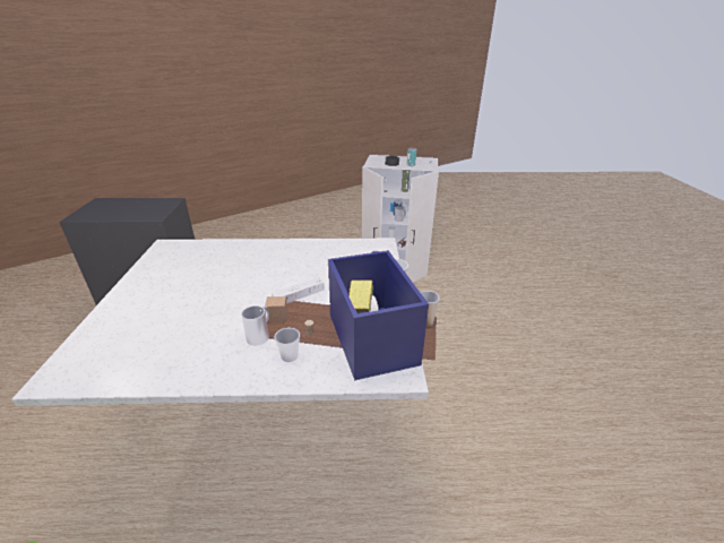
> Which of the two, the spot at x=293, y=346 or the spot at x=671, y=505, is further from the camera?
Comparing how far the spot at x=293, y=346 and the spot at x=671, y=505 are from the camera, the farther is the spot at x=671, y=505.
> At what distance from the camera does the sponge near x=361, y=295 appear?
In this image, the depth of the sponge near x=361, y=295 is roughly 1.13 meters.
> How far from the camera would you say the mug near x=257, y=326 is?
The z-distance from the camera to the mug near x=257, y=326 is 1.14 meters.
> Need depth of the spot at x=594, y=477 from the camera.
From where the picture was taken, the spot at x=594, y=477 is about 1.77 meters away.
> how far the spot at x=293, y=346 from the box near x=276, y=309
Taking depth into account, the spot at x=293, y=346 and the box near x=276, y=309 are 0.19 meters apart.
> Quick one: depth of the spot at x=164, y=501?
Along the camera's viewing axis, the spot at x=164, y=501 is 1.67 meters out.
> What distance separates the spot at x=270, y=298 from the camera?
In this image, the depth of the spot at x=270, y=298 is roughly 1.27 meters.
